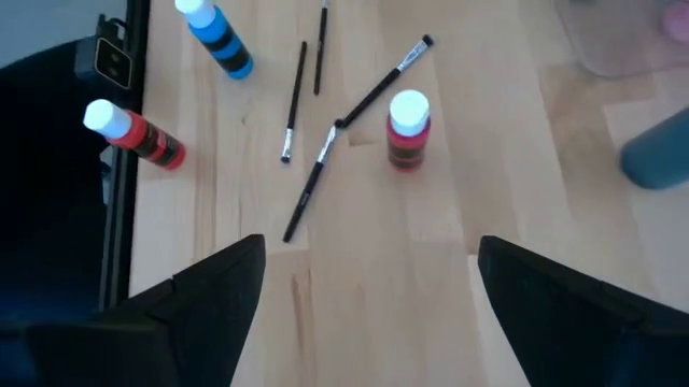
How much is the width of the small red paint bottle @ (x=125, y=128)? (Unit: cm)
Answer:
3 cm
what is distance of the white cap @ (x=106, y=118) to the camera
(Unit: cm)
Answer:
28 cm
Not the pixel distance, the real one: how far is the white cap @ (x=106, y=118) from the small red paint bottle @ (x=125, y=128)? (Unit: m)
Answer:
0.02 m
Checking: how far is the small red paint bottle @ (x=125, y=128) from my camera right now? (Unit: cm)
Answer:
30 cm
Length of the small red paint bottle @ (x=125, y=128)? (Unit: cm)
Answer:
10 cm
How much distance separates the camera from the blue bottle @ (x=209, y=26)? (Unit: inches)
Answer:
12 in
